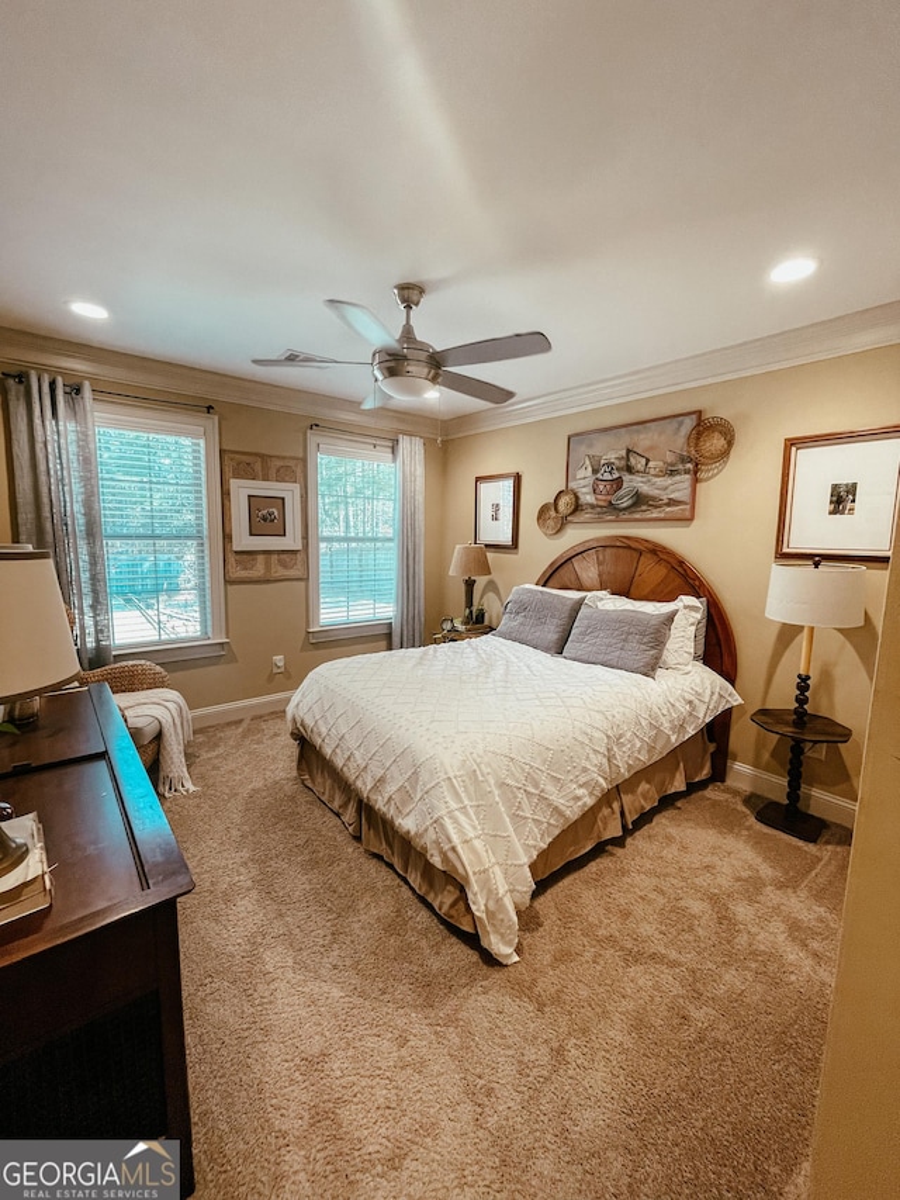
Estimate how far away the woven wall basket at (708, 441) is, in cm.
303.7
